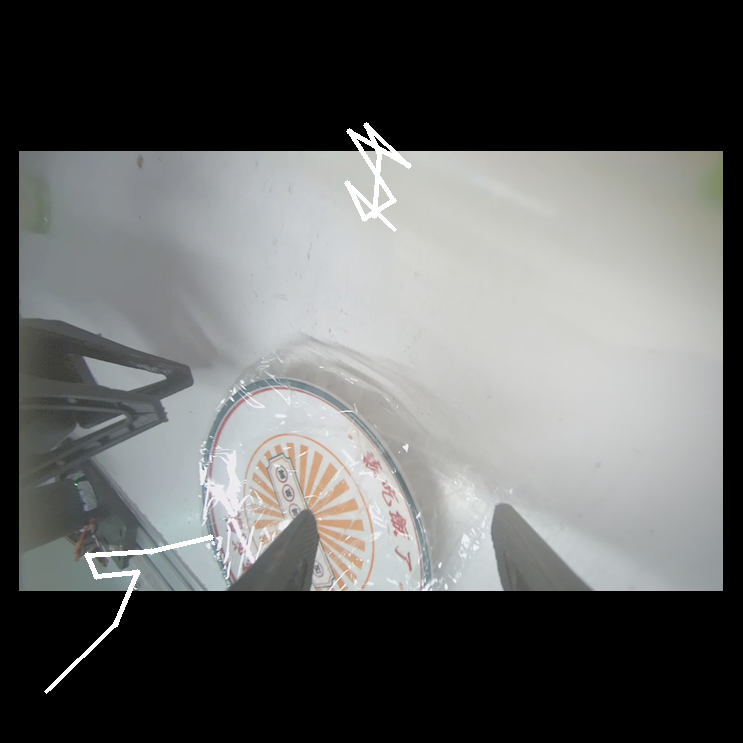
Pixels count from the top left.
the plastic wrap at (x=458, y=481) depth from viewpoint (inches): 5.0
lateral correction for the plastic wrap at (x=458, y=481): right
